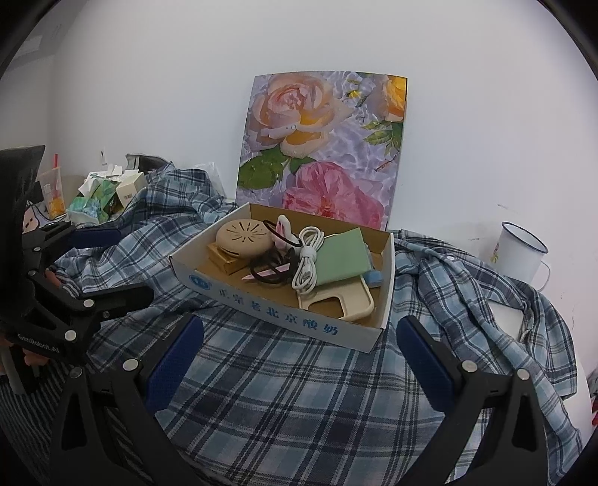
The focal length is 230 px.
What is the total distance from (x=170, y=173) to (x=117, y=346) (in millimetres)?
376

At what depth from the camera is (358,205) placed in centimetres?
36.1

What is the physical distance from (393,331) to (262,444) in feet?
0.545

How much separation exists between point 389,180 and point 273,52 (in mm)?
352

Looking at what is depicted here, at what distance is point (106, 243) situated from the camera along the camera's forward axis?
6.63 inches

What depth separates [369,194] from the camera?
35.0 centimetres

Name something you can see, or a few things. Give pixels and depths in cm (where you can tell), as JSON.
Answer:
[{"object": "shirt", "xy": [299, 393], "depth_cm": 15.9}, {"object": "coiled white cable", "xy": [308, 262]}, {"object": "cream phone case", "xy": [336, 303], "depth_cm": 24.5}, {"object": "enamel mug", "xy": [520, 254]}]

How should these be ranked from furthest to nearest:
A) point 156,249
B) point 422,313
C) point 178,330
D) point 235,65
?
point 235,65, point 156,249, point 422,313, point 178,330

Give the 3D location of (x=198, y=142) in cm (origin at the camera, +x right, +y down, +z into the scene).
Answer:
(-25.3, -27.2, 50.1)

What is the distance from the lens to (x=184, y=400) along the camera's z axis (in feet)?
0.457

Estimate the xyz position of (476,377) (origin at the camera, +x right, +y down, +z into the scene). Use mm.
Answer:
(61, 44, 51)

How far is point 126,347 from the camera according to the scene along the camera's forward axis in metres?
0.169

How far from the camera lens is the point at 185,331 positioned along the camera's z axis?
8.8 cm

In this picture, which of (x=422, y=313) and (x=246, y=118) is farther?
(x=246, y=118)

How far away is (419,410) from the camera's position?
0.447 ft

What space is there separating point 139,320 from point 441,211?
19.86 inches

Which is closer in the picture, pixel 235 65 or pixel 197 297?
pixel 197 297

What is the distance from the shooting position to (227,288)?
21.4 centimetres
